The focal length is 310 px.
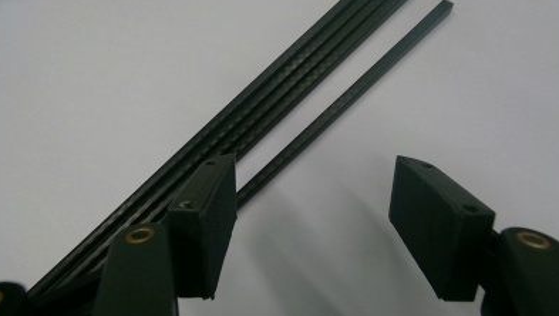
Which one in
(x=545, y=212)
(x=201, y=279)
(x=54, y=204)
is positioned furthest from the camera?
(x=54, y=204)

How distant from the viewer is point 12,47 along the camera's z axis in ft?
0.610

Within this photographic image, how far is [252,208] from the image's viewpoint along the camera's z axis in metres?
0.127

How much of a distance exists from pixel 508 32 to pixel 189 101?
16.1cm

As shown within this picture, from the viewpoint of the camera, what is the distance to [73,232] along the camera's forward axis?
0.130m

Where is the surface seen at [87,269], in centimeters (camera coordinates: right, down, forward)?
(-7.6, 4.4, 12.3)

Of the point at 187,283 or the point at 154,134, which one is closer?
the point at 187,283

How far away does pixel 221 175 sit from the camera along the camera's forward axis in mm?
82

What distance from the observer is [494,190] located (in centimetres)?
11.7

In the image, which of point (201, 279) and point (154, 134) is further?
point (154, 134)

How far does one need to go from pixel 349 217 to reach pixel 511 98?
90 millimetres

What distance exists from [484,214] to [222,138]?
103mm

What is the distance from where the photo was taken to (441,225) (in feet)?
0.231

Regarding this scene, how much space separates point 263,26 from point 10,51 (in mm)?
152

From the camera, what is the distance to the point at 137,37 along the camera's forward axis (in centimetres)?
17.7

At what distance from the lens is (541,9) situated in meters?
0.152

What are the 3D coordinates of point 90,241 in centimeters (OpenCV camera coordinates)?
(-7.6, 3.3, 12.5)

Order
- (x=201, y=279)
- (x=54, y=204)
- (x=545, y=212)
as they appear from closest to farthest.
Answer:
1. (x=201, y=279)
2. (x=545, y=212)
3. (x=54, y=204)

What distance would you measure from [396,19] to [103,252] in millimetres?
176

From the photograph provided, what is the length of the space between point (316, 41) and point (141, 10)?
0.112 metres

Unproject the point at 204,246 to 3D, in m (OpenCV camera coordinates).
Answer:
(-0.016, 0.019, 0.068)

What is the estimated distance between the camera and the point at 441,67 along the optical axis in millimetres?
144
